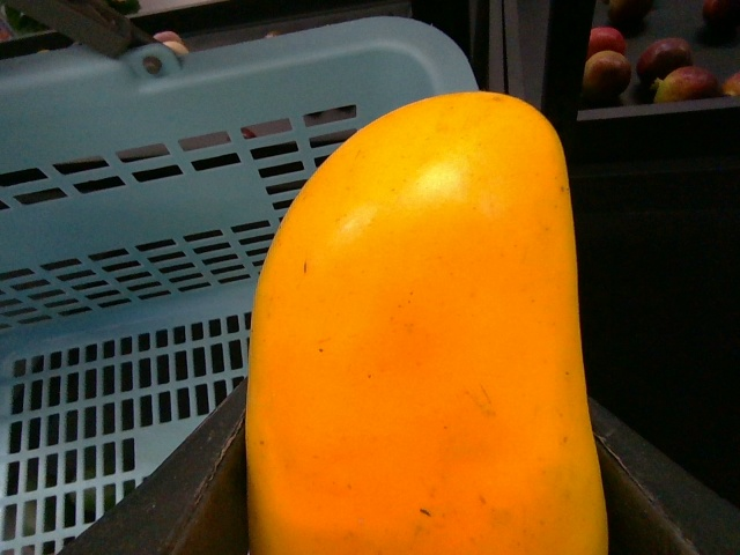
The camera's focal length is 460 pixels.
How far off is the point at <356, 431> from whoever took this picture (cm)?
6.2 cm
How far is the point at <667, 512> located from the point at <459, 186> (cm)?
5.6 cm
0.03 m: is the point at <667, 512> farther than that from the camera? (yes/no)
yes
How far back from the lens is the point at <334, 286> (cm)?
6.4 cm
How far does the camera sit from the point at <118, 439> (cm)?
32.4 cm
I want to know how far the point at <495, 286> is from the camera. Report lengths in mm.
64 mm
